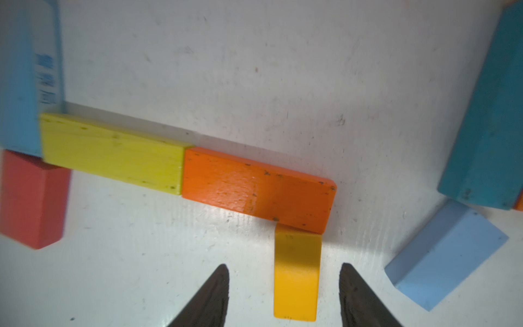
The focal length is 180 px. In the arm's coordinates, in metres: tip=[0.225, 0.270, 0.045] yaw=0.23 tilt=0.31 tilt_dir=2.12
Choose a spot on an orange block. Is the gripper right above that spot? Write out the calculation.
Orange block: pixel (257, 187)
Spot straight below the gripper: (282, 256)
Error right in the picture ≈ -0.015 m
Error up in the picture ≈ 0.038 m
Picture right, in the arm's axes = (cos(yaw), sin(yaw)) = (cos(0.23), sin(0.23)) = (0.974, 0.228)
Picture up, in the arm's axes = (-sin(yaw), cos(yaw)) = (-0.228, 0.974)
Move = error right × picture right + error up × picture up = -0.015 × (0.974, 0.228) + 0.038 × (-0.228, 0.974) = (-0.023, 0.034) m
Goal = tip + move = (0.225, 0.270) + (-0.023, 0.034) = (0.202, 0.304) m
Distance to move = √((-0.023)² + 0.034²) = 0.041 m
Lined up (within 0.02 m)? 0.041 ≥ 0.02, so no
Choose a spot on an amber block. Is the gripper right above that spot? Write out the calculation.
Amber block: pixel (297, 272)
Spot straight below the gripper: (282, 256)
Error right in the picture ≈ 0.009 m
Error up in the picture ≈ -0.009 m
Picture right, in the arm's axes = (cos(yaw), sin(yaw)) = (cos(0.23), sin(0.23)) = (0.974, 0.228)
Picture up, in the arm's axes = (-sin(yaw), cos(yaw)) = (-0.228, 0.974)
Move = error right × picture right + error up × picture up = 0.009 × (0.974, 0.228) + (-0.009) × (-0.228, 0.974) = (0.011, -0.007) m
Goal = tip + move = (0.225, 0.270) + (0.011, -0.007) = (0.236, 0.263) m
Distance to move = √(0.011² + (-0.007)²) = 0.013 m
Lined up (within 0.02 m)? 0.013 < 0.02, so yes
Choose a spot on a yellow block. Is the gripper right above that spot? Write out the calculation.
Yellow block: pixel (113, 149)
Spot straight below the gripper: (282, 256)
Error right in the picture ≈ -0.097 m
Error up in the picture ≈ 0.058 m
Picture right, in the arm's axes = (cos(yaw), sin(yaw)) = (cos(0.23), sin(0.23)) = (0.974, 0.228)
Picture up, in the arm's axes = (-sin(yaw), cos(yaw)) = (-0.228, 0.974)
Move = error right × picture right + error up × picture up = -0.097 × (0.974, 0.228) + 0.058 × (-0.228, 0.974) = (-0.108, 0.034) m
Goal = tip + move = (0.225, 0.270) + (-0.108, 0.034) = (0.117, 0.304) m
Distance to move = √((-0.108)² + 0.034²) = 0.113 m
Lined up (within 0.02 m)? 0.113 ≥ 0.02, so no
